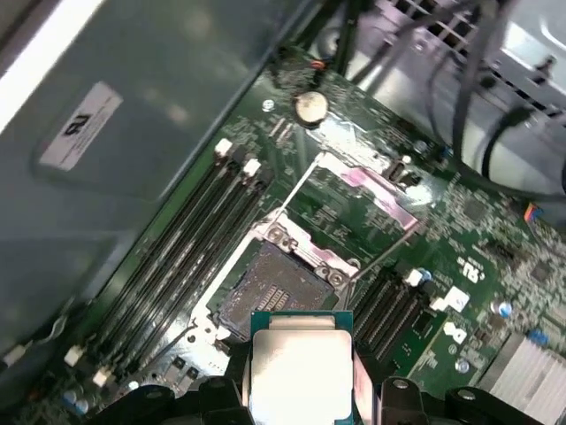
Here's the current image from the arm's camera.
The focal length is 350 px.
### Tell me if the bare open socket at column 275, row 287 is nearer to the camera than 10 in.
Yes.

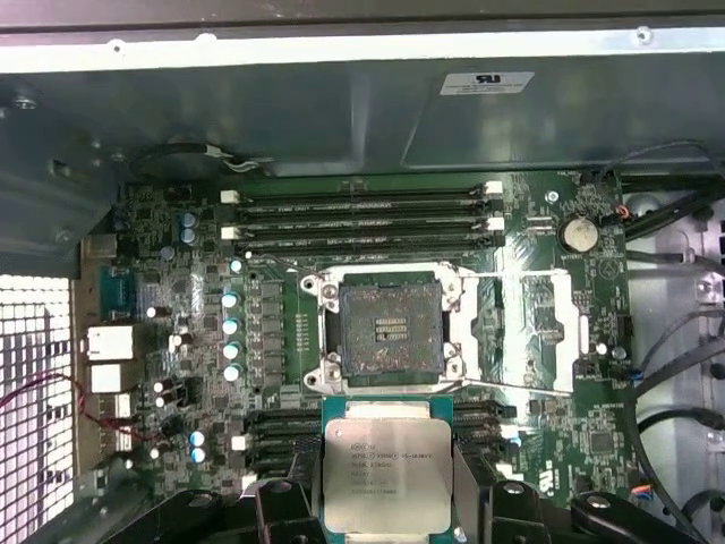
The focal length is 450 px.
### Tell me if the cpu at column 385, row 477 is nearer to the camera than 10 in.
Yes.

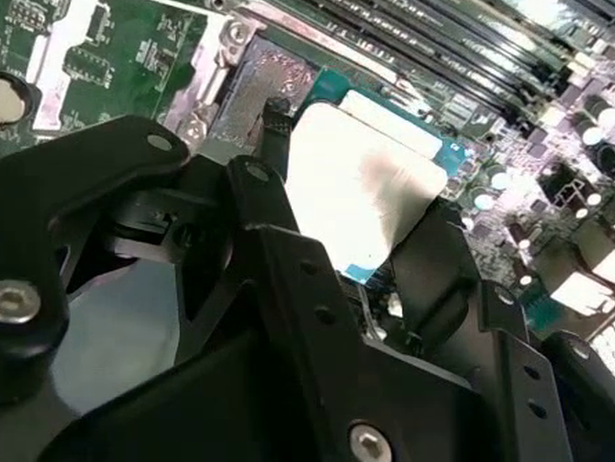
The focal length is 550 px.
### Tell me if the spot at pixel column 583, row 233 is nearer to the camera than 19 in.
Yes.

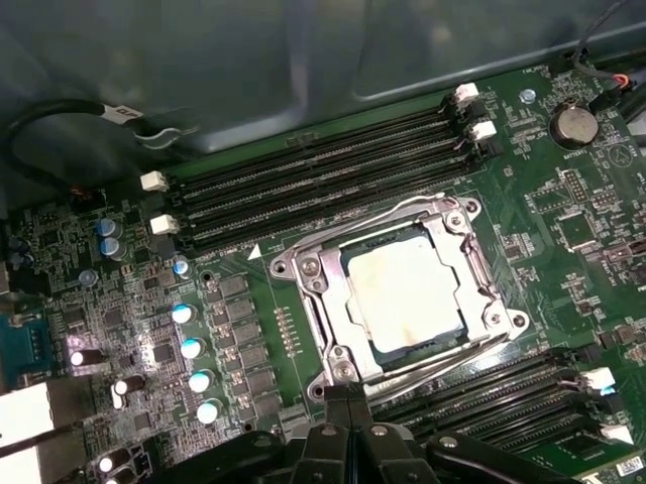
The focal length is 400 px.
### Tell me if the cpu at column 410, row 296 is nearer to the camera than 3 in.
No.

